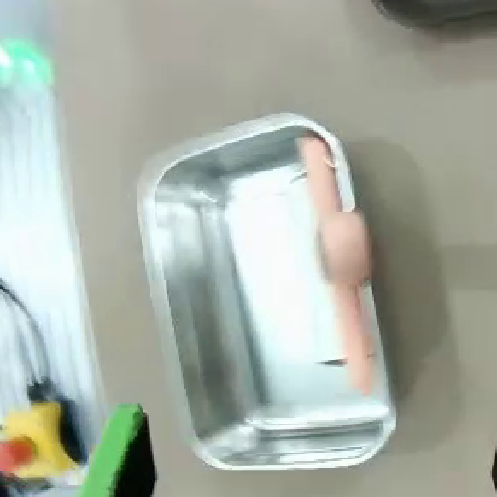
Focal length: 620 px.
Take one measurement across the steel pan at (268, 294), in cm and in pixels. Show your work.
Physical size ≈ 18.9 cm
Edges: (231, 129), (295, 466)
Size in pixels = √((295 - 231)² + (466 - 129)²) = 343 px
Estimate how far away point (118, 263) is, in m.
0.43
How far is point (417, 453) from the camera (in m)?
0.36
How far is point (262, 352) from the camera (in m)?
0.39
